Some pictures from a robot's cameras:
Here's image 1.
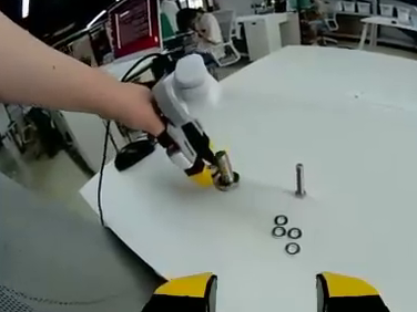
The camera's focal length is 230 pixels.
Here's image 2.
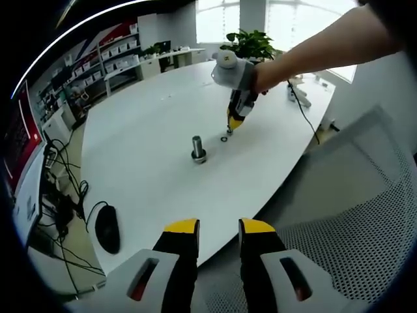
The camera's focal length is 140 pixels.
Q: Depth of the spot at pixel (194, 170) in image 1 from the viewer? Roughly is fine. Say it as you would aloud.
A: thirty-four centimetres
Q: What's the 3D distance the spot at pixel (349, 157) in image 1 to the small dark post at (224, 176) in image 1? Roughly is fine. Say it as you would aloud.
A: twenty-two centimetres
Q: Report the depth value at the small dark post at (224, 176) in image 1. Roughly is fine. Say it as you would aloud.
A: thirty-six centimetres
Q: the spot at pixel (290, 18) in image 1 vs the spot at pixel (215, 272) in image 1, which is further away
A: the spot at pixel (290, 18) in image 1
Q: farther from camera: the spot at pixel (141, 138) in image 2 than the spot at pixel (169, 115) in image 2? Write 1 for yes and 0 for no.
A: 0
